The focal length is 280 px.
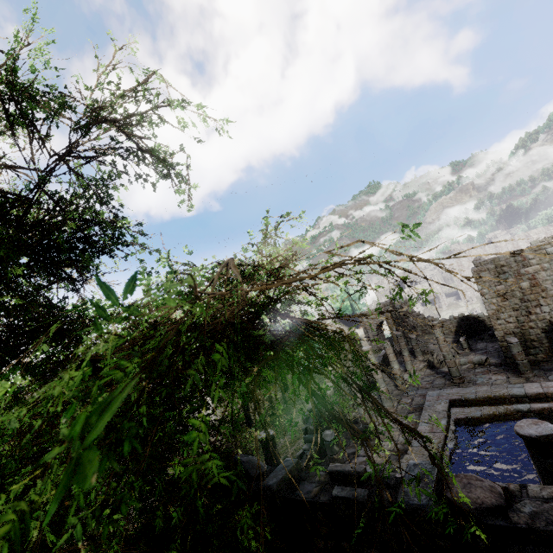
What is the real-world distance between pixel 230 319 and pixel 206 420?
82cm

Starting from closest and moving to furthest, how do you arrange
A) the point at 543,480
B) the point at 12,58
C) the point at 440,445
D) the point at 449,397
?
1. the point at 12,58
2. the point at 543,480
3. the point at 440,445
4. the point at 449,397

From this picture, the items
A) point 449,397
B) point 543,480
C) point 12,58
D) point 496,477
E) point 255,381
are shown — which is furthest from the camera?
point 449,397

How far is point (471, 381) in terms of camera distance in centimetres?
1722

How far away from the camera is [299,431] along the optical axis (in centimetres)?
2252

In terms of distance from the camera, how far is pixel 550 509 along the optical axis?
2.96 meters

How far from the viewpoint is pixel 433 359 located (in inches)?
905

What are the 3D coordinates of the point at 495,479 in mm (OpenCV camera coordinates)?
(7724, 7145, 9750)

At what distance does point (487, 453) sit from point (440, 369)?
10.9m

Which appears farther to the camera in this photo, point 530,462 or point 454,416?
point 454,416

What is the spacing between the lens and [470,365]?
64.4 feet

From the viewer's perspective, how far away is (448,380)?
18516 millimetres

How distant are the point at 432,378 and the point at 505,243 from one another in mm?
51971

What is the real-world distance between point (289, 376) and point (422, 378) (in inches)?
642

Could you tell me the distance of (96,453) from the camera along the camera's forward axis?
0.45 metres

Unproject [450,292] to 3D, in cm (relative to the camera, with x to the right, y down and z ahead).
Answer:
(4502, 413, 7150)

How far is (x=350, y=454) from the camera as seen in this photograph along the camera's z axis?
13.7 m

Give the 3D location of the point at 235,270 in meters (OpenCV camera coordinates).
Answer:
(-0.20, -0.03, 1.32)

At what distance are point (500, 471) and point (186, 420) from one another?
11.5m

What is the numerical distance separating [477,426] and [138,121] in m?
17.3

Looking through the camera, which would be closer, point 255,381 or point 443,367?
point 255,381

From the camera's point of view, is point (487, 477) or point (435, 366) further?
point (435, 366)

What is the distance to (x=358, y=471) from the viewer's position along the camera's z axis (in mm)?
4410
